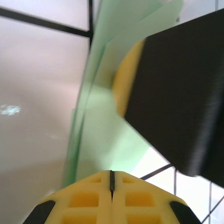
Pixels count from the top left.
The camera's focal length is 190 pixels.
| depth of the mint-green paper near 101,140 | 114 mm |
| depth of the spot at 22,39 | 80 mm |
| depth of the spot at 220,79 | 61 mm |
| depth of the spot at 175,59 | 71 mm |
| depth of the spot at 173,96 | 70 mm |
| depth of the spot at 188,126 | 65 mm |
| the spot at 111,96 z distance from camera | 118 mm |
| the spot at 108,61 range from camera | 115 mm |
